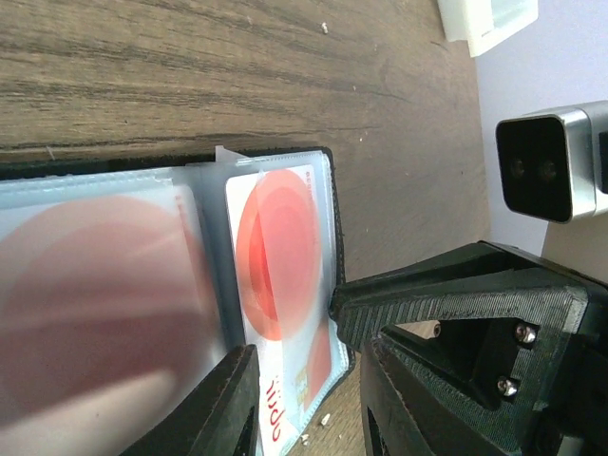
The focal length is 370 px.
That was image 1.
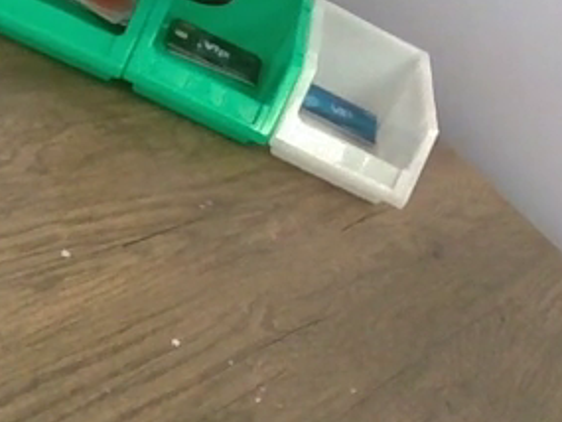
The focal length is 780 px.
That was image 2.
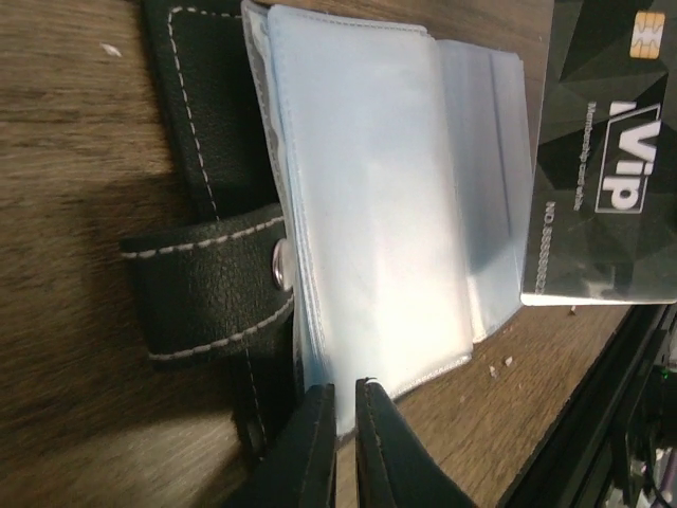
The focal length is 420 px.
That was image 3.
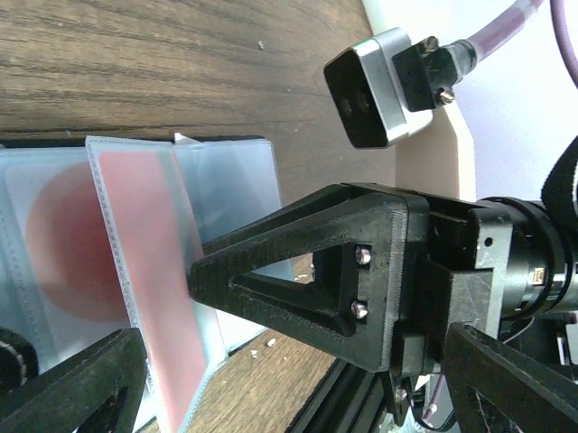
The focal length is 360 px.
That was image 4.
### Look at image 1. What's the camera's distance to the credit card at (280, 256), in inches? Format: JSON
{"result_in": 4.6}

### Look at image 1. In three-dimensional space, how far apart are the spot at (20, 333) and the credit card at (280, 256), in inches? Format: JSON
{"result_in": 2.7}

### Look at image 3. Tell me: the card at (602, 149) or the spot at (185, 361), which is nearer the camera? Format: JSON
{"result": "spot at (185, 361)"}

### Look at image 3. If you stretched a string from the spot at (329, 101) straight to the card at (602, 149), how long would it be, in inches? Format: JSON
{"result_in": 3.2}

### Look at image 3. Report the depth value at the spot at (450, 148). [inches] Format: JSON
{"result_in": 4.7}

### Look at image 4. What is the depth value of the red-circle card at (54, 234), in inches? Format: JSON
{"result_in": 4.0}

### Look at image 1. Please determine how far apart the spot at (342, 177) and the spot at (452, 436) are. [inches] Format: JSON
{"result_in": 5.7}

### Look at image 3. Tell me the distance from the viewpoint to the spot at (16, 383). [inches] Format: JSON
{"result_in": 2.4}

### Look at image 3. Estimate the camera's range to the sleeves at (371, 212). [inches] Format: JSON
{"result_in": 3.8}

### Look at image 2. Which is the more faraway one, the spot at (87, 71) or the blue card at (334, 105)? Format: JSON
{"result": "blue card at (334, 105)"}

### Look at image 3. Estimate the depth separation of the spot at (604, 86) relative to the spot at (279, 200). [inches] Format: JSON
{"result_in": 1.2}

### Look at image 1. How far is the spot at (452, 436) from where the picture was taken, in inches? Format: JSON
{"result_in": 2.1}

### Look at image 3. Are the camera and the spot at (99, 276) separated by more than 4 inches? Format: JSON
{"result": false}

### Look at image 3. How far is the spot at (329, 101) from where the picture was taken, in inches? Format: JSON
{"result_in": 3.4}

